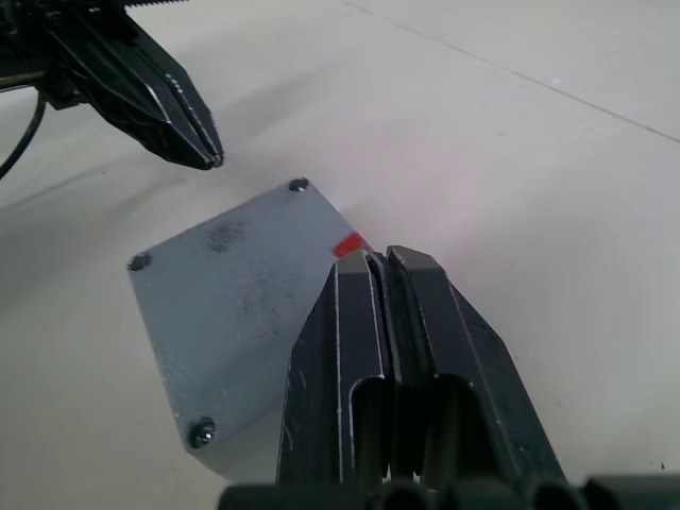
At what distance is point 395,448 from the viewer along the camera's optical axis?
64mm

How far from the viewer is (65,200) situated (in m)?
0.245

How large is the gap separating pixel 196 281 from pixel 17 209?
188 mm

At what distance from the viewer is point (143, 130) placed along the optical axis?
0.150 meters

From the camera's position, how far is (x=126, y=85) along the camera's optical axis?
143 millimetres

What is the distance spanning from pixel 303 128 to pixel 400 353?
0.231 metres

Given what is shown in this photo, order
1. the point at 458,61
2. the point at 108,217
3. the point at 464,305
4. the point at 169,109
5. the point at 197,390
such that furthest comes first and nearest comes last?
the point at 458,61 → the point at 108,217 → the point at 169,109 → the point at 197,390 → the point at 464,305

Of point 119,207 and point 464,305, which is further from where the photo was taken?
point 119,207

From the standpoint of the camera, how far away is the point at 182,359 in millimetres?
113

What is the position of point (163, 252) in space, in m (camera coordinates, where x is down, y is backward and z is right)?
(0.000, -0.140, -0.060)

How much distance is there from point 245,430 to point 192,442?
0.041 feet

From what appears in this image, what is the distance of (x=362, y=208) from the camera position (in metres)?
0.213

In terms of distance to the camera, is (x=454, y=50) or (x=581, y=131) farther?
(x=454, y=50)

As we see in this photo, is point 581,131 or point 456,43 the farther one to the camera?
point 456,43

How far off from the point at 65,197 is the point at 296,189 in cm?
17.6

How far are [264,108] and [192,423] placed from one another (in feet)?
0.784

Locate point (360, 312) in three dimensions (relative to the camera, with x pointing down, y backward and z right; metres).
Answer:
(0.010, -0.068, 0.003)

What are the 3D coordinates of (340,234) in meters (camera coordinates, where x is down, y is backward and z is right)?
(-0.006, -0.137, 0.000)

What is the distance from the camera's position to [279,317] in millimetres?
118

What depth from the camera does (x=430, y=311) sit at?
0.067 meters

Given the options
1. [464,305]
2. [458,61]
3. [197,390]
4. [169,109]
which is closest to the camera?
[464,305]

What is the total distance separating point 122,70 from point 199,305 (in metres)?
0.088

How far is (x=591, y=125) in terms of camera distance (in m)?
0.240
